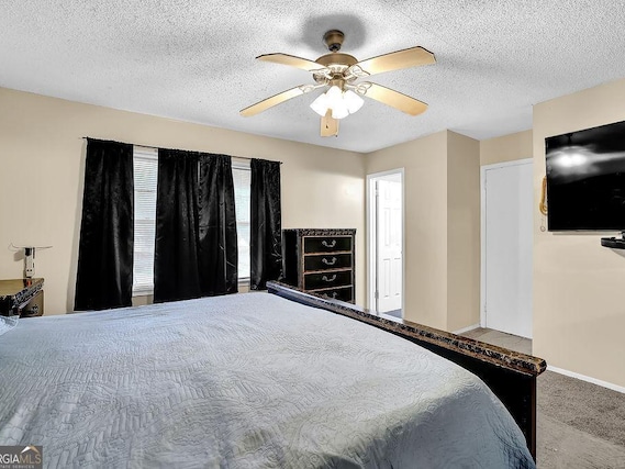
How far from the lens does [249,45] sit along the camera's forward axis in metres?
2.15

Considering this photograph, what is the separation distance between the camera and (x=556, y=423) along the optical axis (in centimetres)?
218

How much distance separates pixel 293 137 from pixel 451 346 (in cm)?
338

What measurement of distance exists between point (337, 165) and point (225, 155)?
1.67m

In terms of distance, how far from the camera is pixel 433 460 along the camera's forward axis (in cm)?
94

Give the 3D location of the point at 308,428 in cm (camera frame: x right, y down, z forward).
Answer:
(-1, 52, 88)

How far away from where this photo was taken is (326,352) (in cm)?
137

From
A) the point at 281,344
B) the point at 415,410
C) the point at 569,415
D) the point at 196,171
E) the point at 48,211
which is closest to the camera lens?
the point at 415,410

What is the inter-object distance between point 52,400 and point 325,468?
0.87 meters

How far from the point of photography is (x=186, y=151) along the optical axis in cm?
360

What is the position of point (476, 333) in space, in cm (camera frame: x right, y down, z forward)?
(208, 125, 410)

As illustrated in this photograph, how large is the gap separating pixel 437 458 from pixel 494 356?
21.8 inches

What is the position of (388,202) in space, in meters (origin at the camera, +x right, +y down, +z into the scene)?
(1.24, -0.52, 5.31)

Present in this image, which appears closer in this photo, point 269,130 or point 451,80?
point 451,80

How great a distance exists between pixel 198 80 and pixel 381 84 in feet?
4.83

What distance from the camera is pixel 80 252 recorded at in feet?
10.1

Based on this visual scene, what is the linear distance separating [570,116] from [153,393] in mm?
3646

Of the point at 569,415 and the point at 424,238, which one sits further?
the point at 424,238

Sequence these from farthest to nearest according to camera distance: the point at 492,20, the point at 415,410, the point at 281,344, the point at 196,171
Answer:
the point at 196,171
the point at 492,20
the point at 281,344
the point at 415,410

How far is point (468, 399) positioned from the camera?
109 cm

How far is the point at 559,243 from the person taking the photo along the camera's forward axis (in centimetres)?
291

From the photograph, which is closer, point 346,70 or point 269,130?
point 346,70

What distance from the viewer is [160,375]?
1205 mm
